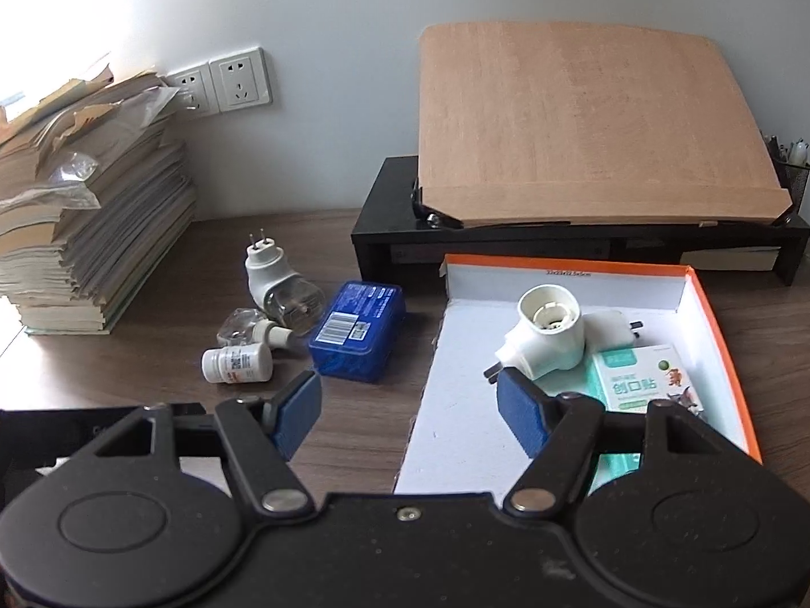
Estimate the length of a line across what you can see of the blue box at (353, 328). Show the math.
Real size ≈ 6.2 cm
Opposite edges: (324, 317), (392, 343)
Apparent size = √((392 − 324)² + (343 − 317)²) = 73 px
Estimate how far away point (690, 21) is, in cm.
38.7
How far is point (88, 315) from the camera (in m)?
0.413
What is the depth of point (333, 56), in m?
0.495
